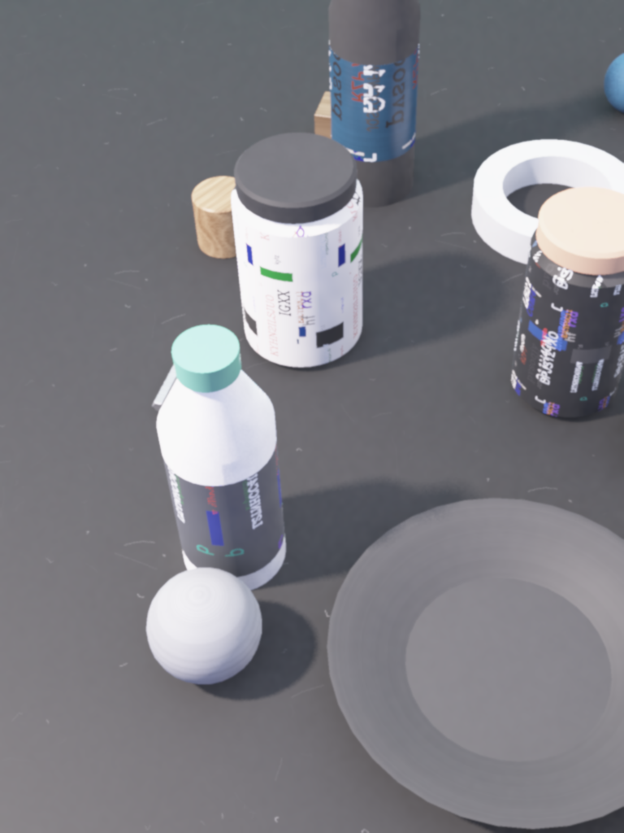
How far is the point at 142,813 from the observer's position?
522 millimetres

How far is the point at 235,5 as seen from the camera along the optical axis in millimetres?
1011

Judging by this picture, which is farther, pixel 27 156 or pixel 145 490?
pixel 27 156

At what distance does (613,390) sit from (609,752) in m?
0.23

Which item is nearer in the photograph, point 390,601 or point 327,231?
point 390,601

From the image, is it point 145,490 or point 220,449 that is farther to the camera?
point 145,490

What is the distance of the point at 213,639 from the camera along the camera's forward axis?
1.731 feet

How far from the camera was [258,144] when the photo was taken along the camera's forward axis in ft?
2.13

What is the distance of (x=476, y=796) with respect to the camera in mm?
505

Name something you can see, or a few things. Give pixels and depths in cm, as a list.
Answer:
- plate (489, 660): 56.4 cm
- jar (299, 247): 62.9 cm

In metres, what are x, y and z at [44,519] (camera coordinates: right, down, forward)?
(-0.152, 0.058, 0.637)

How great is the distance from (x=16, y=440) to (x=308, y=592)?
0.685ft

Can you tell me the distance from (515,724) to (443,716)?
0.114ft

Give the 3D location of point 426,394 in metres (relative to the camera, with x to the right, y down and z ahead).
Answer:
(0.071, -0.014, 0.691)

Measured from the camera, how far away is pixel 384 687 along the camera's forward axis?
0.55m

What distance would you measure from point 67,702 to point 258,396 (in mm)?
184

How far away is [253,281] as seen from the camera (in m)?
0.66

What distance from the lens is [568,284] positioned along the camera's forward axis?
1.945 feet
